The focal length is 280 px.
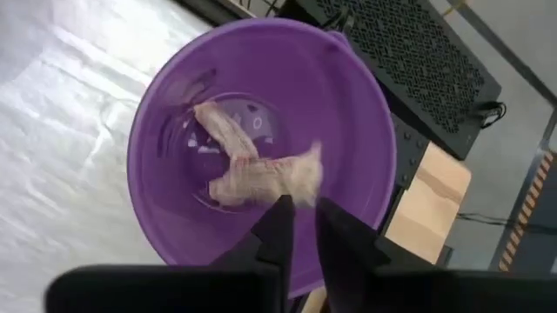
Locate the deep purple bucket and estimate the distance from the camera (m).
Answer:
(260, 138), 0.243 m

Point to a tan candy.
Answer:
(260, 181)

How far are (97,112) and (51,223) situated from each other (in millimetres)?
90

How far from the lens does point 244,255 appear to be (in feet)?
0.202

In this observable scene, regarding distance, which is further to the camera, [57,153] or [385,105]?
[57,153]

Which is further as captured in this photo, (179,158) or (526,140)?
(526,140)

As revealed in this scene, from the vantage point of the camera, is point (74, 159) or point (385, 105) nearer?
point (385, 105)

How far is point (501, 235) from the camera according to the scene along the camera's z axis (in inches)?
64.75

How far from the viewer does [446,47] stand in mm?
694

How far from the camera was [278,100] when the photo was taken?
0.224 metres

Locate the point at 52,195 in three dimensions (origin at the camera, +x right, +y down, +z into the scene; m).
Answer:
(-0.170, 0.029, 0.210)

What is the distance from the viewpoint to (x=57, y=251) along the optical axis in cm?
21.3

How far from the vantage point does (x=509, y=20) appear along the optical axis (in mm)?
1586

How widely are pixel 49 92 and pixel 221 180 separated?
14.1 centimetres

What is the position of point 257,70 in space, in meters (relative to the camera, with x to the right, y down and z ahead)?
(-0.015, -0.058, 0.189)

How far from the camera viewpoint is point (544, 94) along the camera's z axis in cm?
172.1

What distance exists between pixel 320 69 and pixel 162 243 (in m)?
0.132

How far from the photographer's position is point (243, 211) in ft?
0.783

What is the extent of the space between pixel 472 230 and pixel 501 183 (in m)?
0.348
